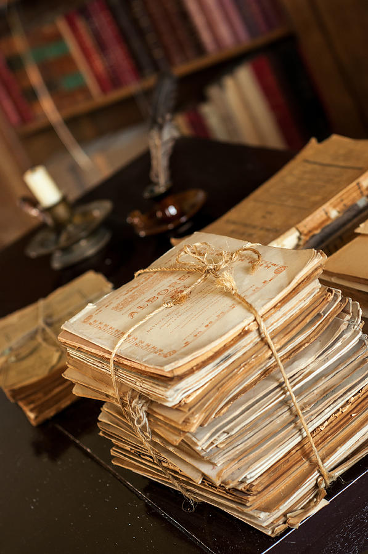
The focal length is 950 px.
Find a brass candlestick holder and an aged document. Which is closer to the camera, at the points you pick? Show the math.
Brass candlestick holder: pixel (68, 230), depth ≈ 146.2 cm
Aged document: pixel (195, 312), depth ≈ 84.0 cm
Depths: 84.0 < 146.2
Answer: aged document
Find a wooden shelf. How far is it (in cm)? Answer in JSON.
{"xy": [151, 80], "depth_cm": 231.7}
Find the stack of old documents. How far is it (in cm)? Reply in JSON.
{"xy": [229, 376], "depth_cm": 81.0}
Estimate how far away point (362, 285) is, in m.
0.918
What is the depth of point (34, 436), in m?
1.085
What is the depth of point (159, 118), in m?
1.329
